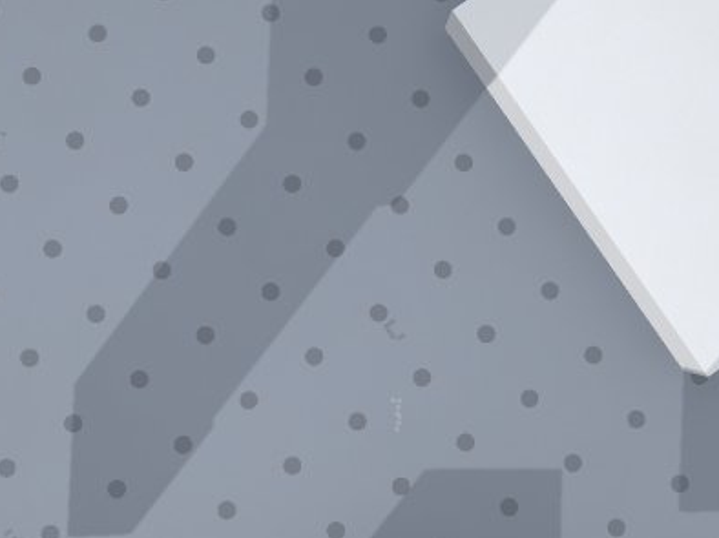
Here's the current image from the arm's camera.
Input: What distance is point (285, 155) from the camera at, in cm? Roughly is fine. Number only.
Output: 12
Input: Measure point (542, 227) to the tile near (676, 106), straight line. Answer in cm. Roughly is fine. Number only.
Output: 3
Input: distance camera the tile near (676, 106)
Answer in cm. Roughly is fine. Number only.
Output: 12
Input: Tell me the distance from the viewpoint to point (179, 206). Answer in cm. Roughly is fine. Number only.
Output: 12
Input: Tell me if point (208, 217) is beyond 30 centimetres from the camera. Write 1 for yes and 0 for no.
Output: 0
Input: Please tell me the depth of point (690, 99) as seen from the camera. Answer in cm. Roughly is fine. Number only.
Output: 12
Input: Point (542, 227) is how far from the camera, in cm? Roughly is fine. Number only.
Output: 12
